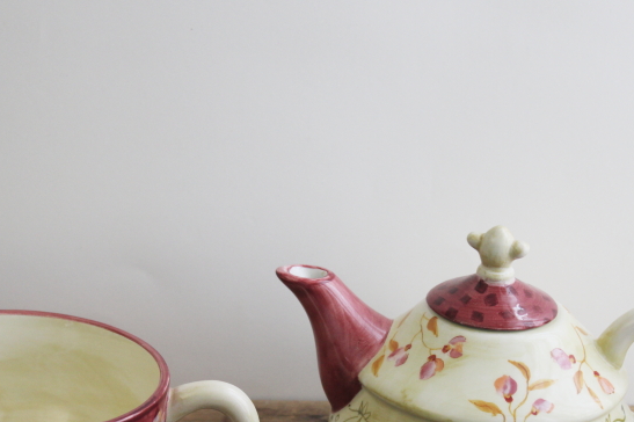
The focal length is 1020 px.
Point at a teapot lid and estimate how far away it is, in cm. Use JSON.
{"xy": [494, 289], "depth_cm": 43.4}
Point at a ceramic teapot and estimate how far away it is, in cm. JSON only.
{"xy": [489, 397], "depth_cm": 40.9}
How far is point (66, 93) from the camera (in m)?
0.508
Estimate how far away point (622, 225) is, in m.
0.553
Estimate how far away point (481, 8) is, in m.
0.507
